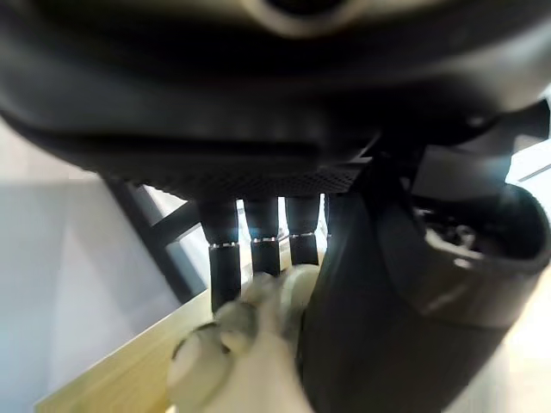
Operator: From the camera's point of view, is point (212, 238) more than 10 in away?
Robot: No
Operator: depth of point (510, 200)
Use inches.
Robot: Approximately 2.4 in
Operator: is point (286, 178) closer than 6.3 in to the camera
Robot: Yes
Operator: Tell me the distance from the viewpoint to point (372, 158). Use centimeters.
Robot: Approximately 6.3 cm
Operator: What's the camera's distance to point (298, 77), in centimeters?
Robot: Approximately 4.7 cm
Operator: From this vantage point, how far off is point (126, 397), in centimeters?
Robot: Approximately 16.6 cm
